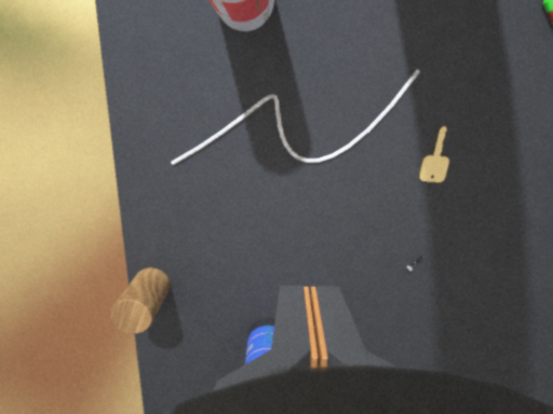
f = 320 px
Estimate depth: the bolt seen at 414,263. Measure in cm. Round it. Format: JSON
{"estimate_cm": 37}

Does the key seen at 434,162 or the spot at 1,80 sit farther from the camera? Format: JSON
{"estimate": "spot at 1,80"}

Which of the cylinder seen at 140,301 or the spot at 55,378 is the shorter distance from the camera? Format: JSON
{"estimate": "cylinder seen at 140,301"}

